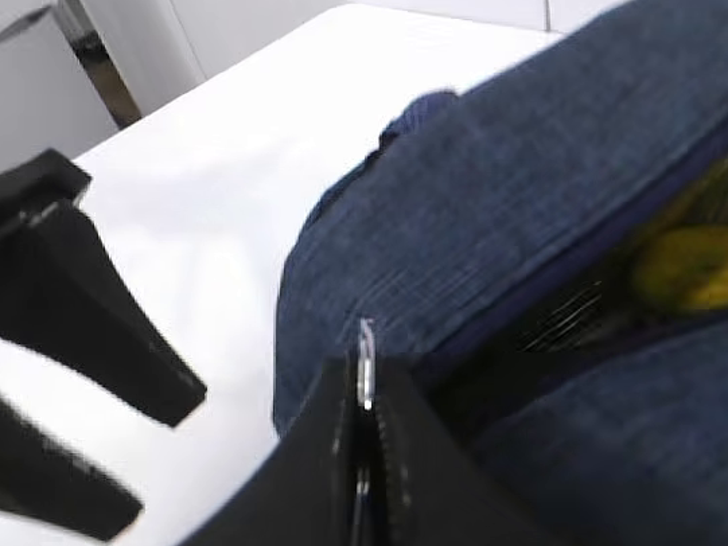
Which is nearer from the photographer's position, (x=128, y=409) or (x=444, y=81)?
(x=128, y=409)

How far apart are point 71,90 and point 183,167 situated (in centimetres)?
94.7

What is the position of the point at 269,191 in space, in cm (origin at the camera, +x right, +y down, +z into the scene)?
(-7.8, -6.8, 54.9)

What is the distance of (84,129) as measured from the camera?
1.44 m

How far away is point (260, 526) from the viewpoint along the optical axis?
7.0cm

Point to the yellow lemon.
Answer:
(721, 268)

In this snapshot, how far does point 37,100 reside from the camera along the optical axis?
1.29 metres

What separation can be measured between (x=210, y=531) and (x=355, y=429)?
34 millimetres

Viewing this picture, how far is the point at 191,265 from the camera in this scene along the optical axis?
19.78 inches

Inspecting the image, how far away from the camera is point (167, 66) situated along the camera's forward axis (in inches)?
57.57

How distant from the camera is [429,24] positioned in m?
0.71

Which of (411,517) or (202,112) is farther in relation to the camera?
(202,112)

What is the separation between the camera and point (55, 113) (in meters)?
1.35

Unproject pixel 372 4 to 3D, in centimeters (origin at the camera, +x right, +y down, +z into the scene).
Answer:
(1.0, -33.2, 81.4)

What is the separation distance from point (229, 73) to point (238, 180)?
0.786 ft

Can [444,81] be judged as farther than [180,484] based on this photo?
Yes

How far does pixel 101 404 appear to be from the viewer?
1.386 ft
